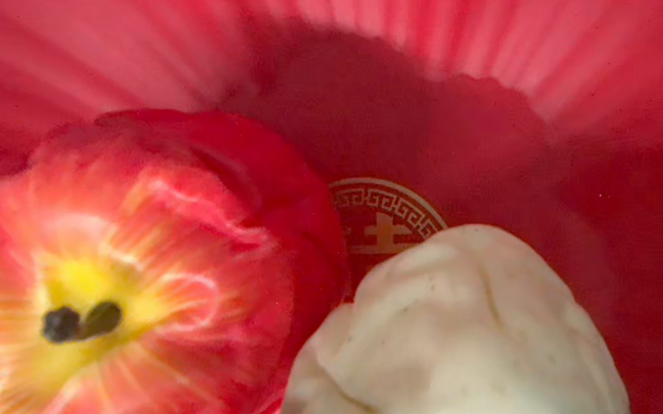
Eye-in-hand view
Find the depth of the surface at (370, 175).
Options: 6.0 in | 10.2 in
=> 6.0 in
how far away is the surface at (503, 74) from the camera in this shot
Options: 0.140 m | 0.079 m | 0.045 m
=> 0.140 m
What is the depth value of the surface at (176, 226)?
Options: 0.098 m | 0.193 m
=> 0.098 m
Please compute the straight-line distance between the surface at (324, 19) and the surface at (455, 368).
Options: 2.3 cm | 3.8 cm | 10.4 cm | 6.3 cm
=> 10.4 cm
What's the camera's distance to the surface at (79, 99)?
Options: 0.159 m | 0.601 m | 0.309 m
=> 0.159 m
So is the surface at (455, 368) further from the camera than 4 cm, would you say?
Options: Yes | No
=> Yes
